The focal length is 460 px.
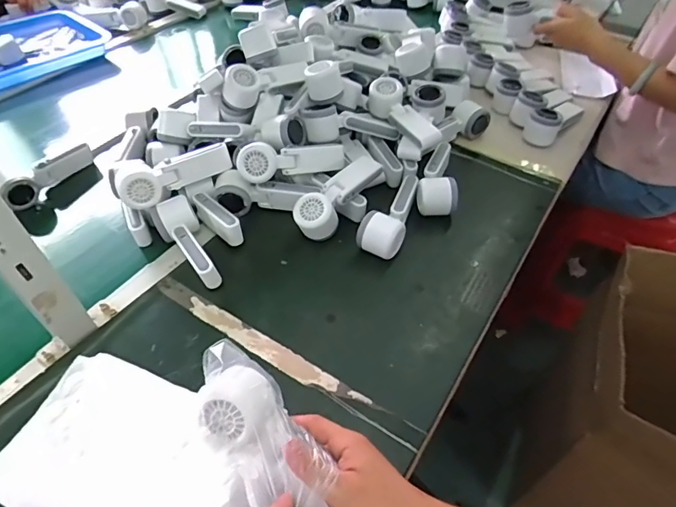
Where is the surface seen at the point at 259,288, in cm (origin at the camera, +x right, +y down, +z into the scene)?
(-11.0, 4.9, 64.1)

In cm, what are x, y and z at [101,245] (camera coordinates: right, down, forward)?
(-36.1, -1.3, 70.7)

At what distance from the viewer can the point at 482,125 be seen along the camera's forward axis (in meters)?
0.86

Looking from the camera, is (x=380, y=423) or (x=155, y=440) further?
(x=380, y=423)

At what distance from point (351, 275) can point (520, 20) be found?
24.90 inches

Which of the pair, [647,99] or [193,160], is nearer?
[193,160]

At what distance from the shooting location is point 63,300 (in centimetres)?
52.8

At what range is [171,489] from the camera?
0.43 meters

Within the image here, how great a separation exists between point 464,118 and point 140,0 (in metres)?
1.00

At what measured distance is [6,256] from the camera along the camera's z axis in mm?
451

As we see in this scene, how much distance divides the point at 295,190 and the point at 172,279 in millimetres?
225

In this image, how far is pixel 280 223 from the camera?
28.47 inches

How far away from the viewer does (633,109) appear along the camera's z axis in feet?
2.89

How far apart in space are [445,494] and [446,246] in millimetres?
750

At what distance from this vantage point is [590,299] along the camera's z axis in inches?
49.07

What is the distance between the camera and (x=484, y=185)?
0.84 m

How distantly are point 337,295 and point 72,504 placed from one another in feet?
1.18

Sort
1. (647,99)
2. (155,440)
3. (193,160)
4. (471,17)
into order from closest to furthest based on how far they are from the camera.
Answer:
1. (155,440)
2. (193,160)
3. (647,99)
4. (471,17)

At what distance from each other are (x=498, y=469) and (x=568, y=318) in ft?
1.46

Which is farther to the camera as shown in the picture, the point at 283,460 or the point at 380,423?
the point at 380,423

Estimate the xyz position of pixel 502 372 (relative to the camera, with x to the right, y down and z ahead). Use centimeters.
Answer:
(50.6, 36.6, 140.7)

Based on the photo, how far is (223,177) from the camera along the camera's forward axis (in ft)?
2.37

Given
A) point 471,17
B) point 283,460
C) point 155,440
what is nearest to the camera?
point 283,460
